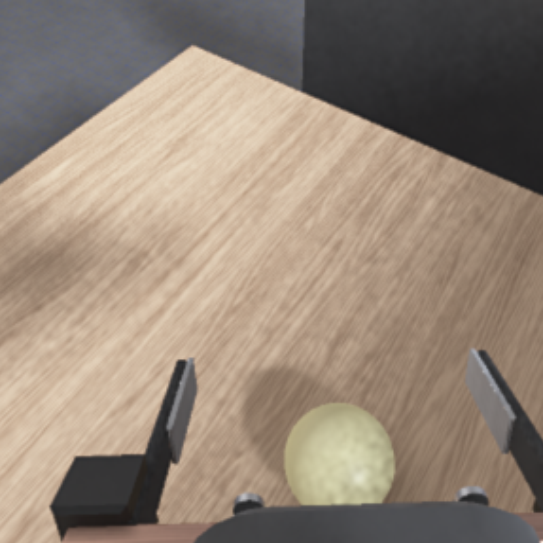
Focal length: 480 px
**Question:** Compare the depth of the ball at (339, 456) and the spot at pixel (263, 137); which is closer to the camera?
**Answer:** ball at (339, 456)

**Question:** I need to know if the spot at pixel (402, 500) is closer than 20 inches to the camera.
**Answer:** Yes

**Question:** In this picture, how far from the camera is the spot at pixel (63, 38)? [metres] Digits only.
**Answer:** 1.592

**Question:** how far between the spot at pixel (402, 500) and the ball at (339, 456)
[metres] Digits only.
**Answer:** 0.069

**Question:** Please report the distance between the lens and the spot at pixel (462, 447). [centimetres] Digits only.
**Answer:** 27.9

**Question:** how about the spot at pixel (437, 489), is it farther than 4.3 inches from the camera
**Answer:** Yes

